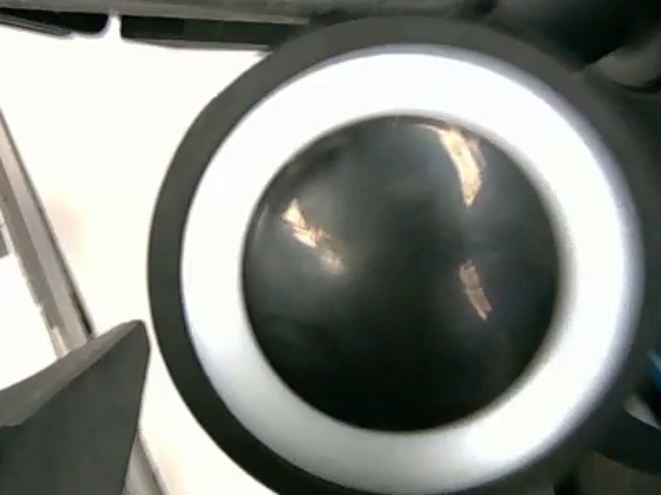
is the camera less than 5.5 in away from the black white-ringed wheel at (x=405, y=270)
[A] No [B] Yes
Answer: B
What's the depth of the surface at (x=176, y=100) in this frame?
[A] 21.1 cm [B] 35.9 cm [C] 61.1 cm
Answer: B
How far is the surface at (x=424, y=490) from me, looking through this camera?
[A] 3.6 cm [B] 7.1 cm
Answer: B
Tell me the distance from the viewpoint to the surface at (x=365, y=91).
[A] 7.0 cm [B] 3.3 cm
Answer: A
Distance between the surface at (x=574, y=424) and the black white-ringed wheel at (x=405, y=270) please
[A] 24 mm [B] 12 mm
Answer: A
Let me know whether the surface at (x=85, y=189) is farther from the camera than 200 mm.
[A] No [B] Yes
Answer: B
